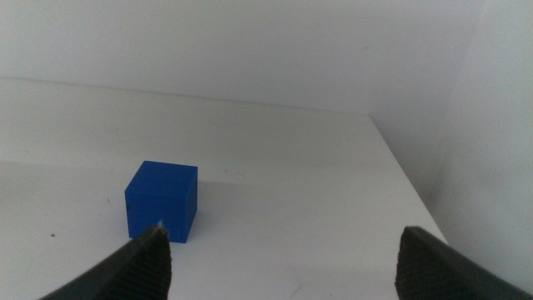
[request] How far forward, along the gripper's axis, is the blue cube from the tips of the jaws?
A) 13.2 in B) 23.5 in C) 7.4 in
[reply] C) 7.4 in
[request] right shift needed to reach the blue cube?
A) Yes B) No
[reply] B) No
